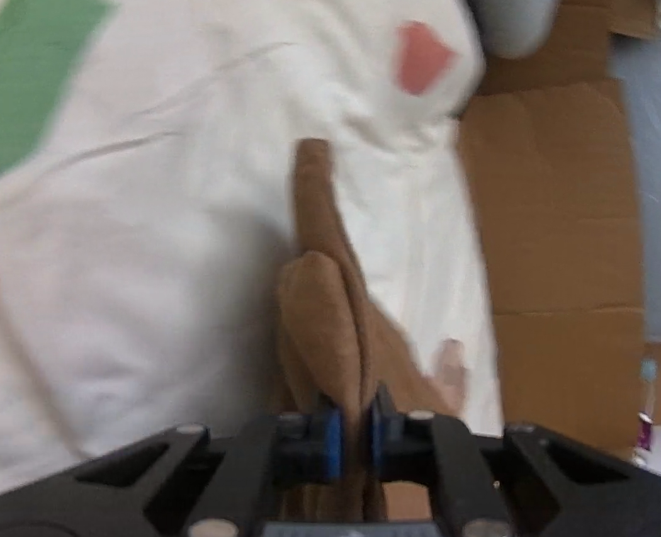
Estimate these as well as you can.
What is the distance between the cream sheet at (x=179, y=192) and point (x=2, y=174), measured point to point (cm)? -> 8.2 centimetres
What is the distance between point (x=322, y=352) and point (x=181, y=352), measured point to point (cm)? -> 7.1 centimetres
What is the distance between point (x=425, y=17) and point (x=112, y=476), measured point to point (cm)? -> 34.9 centimetres
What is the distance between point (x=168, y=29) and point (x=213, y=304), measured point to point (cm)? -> 12.8 centimetres
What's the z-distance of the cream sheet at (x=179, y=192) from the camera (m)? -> 0.193 metres
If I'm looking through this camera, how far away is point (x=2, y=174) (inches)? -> 4.9 inches
